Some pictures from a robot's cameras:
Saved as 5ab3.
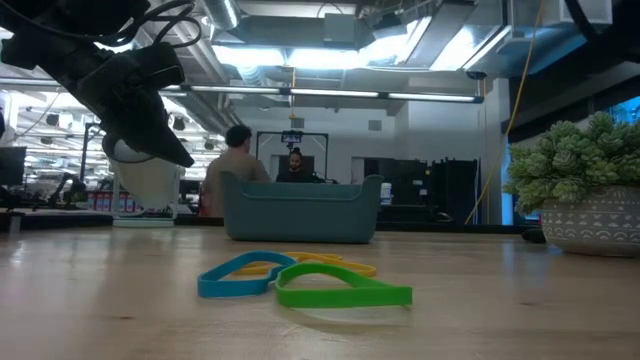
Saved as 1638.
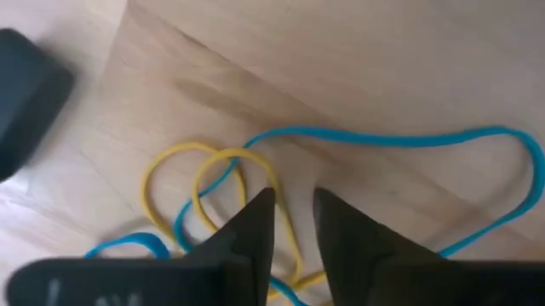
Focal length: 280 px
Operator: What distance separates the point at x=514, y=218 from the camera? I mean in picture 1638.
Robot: 10.5 cm.
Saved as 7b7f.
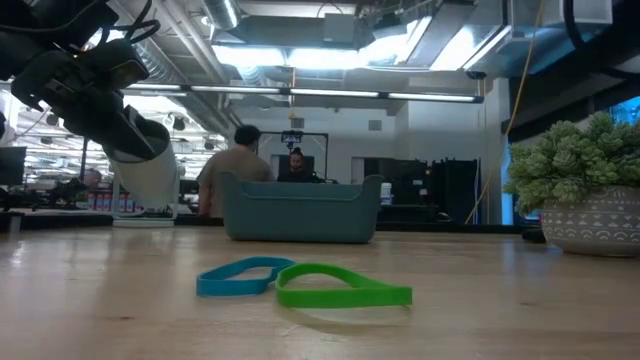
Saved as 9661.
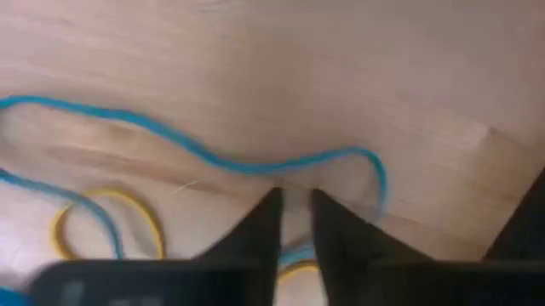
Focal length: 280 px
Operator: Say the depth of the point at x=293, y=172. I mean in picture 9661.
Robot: 9.6 cm.
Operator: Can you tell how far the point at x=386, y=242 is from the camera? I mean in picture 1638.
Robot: 6.2 cm.
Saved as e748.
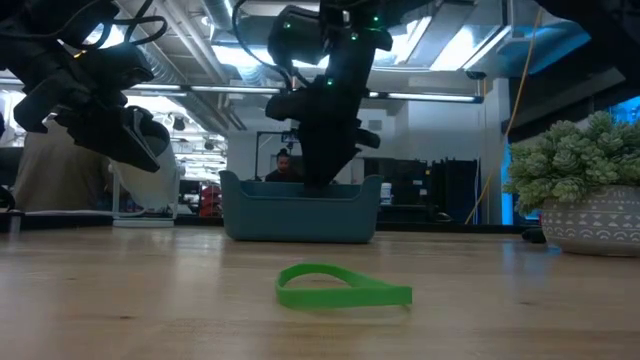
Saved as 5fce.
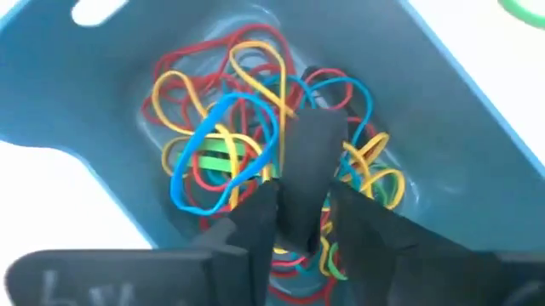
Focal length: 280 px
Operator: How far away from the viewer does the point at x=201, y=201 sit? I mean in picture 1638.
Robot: 11.1 cm.
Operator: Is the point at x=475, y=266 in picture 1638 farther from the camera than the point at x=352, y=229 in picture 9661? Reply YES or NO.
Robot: NO.
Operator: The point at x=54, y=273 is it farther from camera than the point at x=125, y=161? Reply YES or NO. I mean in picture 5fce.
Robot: NO.
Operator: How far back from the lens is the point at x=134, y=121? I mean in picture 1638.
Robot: 10.0 cm.
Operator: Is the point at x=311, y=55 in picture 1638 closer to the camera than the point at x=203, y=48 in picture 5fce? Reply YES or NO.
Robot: YES.
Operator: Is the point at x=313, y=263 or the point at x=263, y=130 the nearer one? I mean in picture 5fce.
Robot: The point at x=263, y=130.
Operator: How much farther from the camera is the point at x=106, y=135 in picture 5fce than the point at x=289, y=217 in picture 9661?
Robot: 4.5 cm.
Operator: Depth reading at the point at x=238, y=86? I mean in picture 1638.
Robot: 9.4 cm.
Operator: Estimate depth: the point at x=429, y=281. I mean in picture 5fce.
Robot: 5.2 cm.
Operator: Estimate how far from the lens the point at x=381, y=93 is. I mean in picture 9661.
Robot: 9.1 cm.
